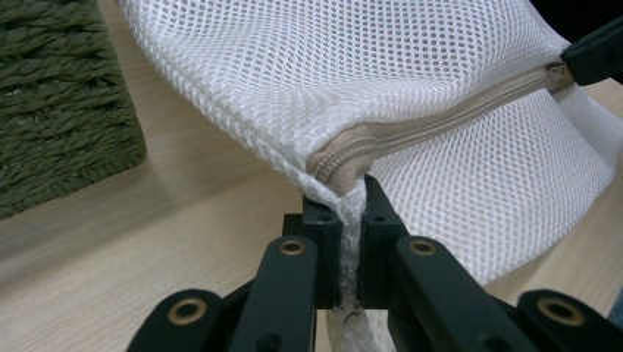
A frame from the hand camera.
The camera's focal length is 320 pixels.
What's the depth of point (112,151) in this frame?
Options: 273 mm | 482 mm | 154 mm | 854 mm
154 mm

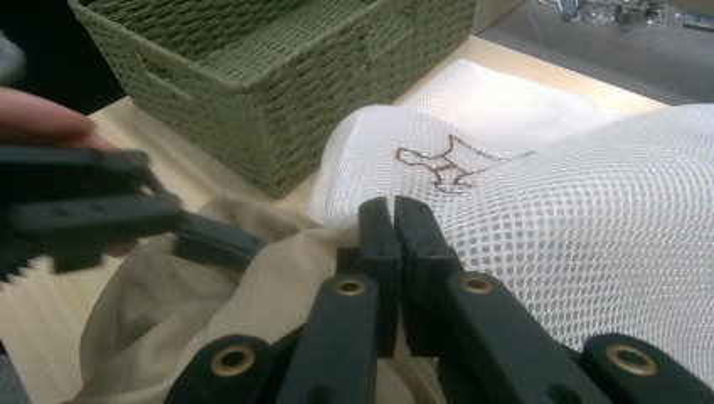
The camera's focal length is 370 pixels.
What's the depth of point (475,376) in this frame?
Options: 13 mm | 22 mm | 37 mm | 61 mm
61 mm

